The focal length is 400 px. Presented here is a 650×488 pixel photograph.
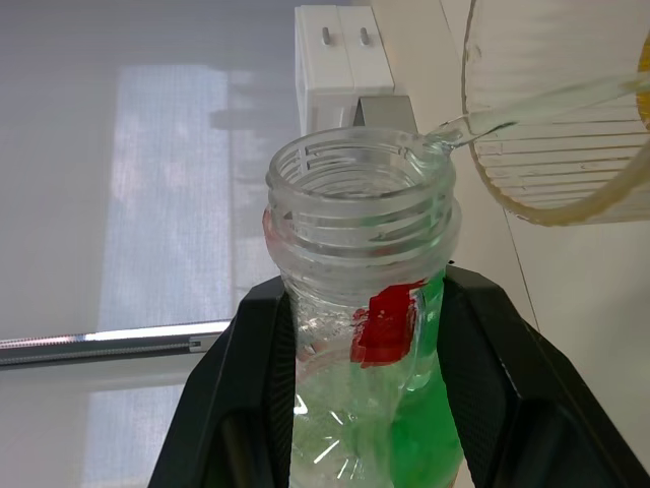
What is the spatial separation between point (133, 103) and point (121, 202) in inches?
9.77

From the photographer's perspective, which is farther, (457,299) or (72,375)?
(72,375)

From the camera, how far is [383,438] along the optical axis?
0.09 m

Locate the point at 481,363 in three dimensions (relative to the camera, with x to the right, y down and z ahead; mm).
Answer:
(26, 21, 66)

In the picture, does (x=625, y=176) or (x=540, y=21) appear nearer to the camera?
(x=625, y=176)

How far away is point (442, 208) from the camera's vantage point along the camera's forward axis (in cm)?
7.0

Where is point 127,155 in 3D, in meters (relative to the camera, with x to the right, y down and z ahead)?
(-0.423, -0.179, 0.853)

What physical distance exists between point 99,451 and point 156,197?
1.537 ft

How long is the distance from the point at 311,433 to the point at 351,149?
0.224ft

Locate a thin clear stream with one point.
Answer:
(528, 107)

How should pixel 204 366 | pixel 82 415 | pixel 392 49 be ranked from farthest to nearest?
pixel 82 415 > pixel 392 49 > pixel 204 366

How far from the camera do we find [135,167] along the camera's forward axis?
843 mm

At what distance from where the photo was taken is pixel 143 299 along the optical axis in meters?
0.75

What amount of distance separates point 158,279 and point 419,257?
0.77 metres

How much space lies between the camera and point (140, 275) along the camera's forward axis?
0.76 metres

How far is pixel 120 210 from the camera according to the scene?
80.6cm

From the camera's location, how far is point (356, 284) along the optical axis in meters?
0.07

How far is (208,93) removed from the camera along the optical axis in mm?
927
